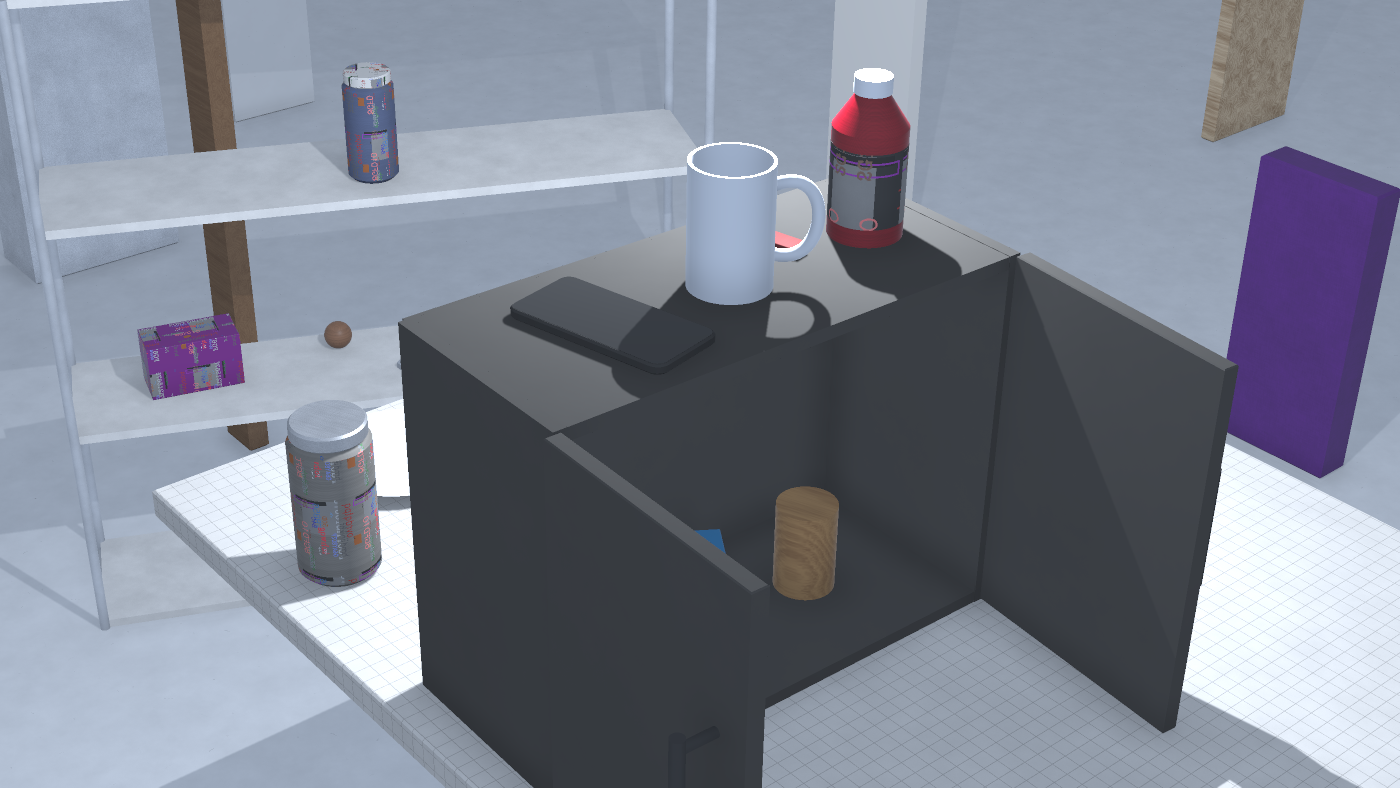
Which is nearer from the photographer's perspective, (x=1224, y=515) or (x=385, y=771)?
(x=1224, y=515)

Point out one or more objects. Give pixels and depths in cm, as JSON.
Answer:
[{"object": "jar", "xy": [333, 493], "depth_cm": 163.6}, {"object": "bottle", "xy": [868, 165], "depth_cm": 149.6}]

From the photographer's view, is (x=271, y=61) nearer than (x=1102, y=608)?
No

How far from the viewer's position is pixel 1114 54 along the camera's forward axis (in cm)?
487.1

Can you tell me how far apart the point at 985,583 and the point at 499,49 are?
3.39 m

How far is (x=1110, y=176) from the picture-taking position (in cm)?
422.8

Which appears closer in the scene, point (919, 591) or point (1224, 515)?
point (919, 591)

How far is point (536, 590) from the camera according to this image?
4.504ft

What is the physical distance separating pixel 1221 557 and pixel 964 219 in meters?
2.33

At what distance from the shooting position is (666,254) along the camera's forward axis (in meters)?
1.52

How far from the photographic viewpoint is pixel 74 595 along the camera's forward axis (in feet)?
9.41

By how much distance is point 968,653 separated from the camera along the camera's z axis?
5.330 ft

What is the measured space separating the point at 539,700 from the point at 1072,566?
44.5 cm

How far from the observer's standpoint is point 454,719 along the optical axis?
1.54 metres

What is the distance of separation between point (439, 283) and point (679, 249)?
2.27m

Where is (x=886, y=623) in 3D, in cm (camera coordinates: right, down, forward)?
(15.4, 19.0, 164.0)

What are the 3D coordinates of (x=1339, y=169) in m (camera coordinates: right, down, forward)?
(0.980, -0.344, 3.035)

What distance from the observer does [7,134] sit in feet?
11.72
